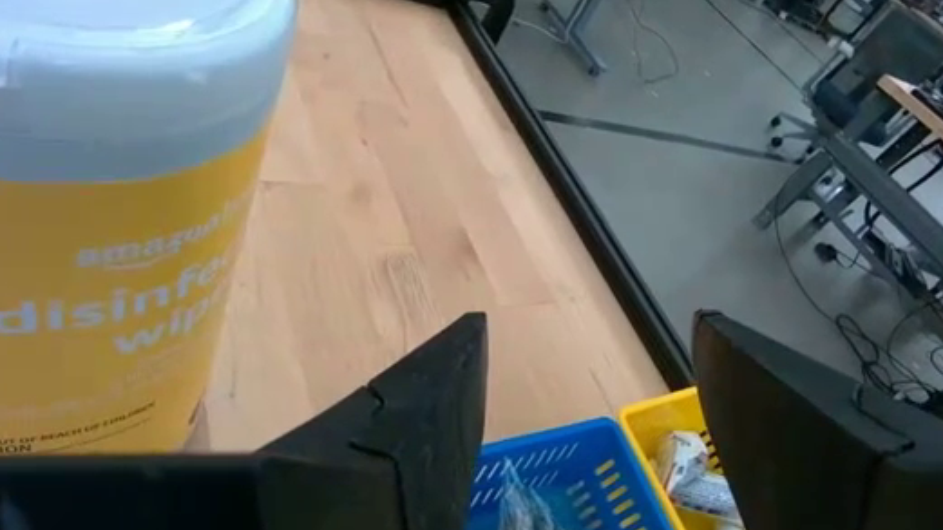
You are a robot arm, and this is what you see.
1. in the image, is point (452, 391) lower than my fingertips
Yes.
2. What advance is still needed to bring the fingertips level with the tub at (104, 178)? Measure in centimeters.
About 2.0 centimeters.
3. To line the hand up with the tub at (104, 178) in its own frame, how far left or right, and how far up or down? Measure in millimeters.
Left 99 millimeters / up 25 millimeters.
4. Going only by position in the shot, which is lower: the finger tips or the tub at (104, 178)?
The finger tips.
